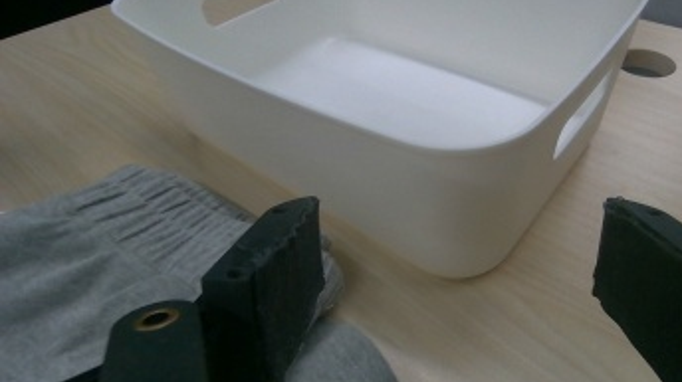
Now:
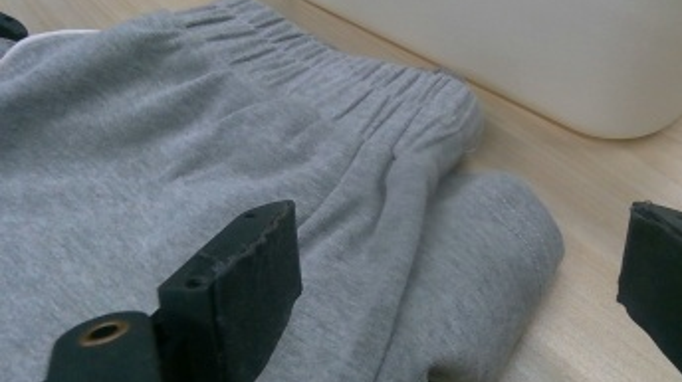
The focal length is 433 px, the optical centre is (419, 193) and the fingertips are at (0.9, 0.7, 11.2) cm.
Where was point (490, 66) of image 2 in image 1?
[353, 219]
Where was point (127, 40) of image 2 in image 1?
[17, 231]
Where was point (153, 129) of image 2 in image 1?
[42, 307]
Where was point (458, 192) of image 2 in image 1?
[313, 352]
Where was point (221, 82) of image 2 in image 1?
[107, 262]
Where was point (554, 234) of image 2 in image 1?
out of view
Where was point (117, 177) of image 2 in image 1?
[4, 353]
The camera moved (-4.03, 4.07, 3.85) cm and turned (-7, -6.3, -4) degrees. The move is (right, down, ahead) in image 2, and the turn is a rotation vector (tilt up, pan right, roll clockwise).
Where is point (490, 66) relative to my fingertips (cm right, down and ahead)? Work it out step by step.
Match in image 1: (353, 219)
Lens distortion: small
With the camera's turn undone = (353, 219) rotated by (7, 6.3, 4) degrees = (401, 163)
Shift in y = 163 - 66 = 97 px
Pixels from centre = 163 - 193 = -30 px
Depth = (focal length * move down - pixels from centre * move ahead) / shift = (433 * 4.07 - (-30) * 3.85) / 97 = (1762.31 - (-115.5)) / 97 = 1877.81 / 97 = 19.4 cm
Right of the camera = (x - centre x) * depth / focal length = (490 - 419) * 19.4 / 433 = 3.2 cm
Down from the camera = (y - centre y) * depth / focal length = (66 - 193) * 19.4 / 433 = -5.7 cm
From the fingertips = (right, down, depth) - fingertips = (3.2, -5.7, 19.4) - (0.9, 0.7, 11.2) = (2.3, -6.4, 8.2) cm
Between the fingers? no
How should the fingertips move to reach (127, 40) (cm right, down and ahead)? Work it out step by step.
Match in image 1: (17, 231)
Lens distortion: small
With the camera's turn undone = (17, 231) rotated by (7, 6.3, 4) degrees = (98, 153)
Shift in y = 153 - 40 = 113 px
Pixels from centre = 153 - 193 = -40 px
Depth = (focal length * move down - pixels from centre * move ahead) / shift = (433 * 4.07 - (-40) * 3.85) / 113 = (1762.31 - (-154)) / 113 = 1916.31 / 113 = 17.0 cm
Right of the camera ≈ -11.6 cm
Down from the camera ≈ -6.1 cm
From the fingertips = (right, down, depth) - fingertips = (-11.6, -6.1, 17.0) - (0.9, 0.7, 11.2) = (-12.5, -6.8, 5.8) cm
Between the fingers? no
